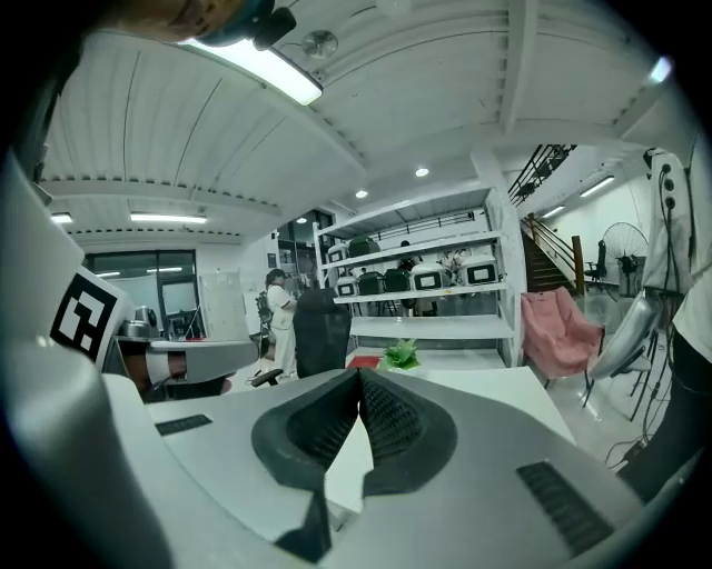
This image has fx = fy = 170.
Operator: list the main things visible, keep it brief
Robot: gripper, white table, office chair, shelving, pink armchair, staircase, fan, people, ceiling lights
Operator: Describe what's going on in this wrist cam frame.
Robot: A fisheye view looks past a gripper with dark textured fingers over a white tabletop in a bright, white-walled workspace. Behind the table are a black office chair, white shelving and a person in light clothes, with a pink armchair and a staircase to the right. Part of another person shows at the right edge.
Operator: I'd like the distance from the camera to the point near column 401, row 356. No need to be exact.
Robot: 0.6 meters
Operator: Estimate the distance between the camera and pixel column 407, row 222. No need to be exact.
Robot: 2.0 meters
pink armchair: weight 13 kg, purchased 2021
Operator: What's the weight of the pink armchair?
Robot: 13 kg
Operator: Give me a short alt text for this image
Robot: Fisheye gripper view of a white workspace with shelves
